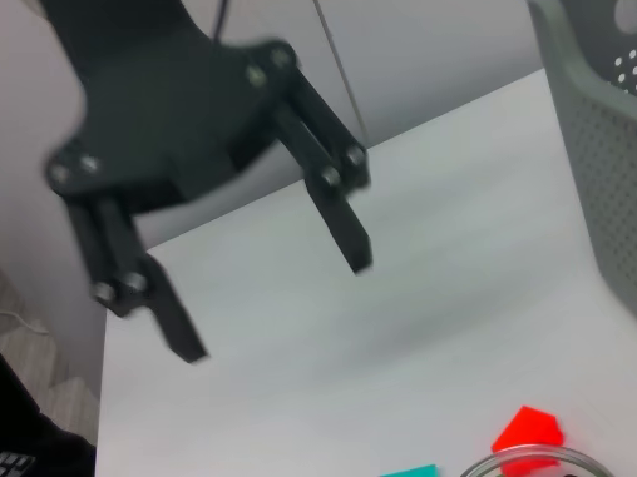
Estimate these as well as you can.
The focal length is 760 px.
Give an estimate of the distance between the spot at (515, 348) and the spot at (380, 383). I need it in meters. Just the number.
0.085

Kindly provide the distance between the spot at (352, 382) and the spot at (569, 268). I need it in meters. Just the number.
0.159

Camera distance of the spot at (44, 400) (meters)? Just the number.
2.024

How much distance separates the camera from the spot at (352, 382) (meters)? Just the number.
0.480

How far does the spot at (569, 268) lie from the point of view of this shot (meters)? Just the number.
0.491

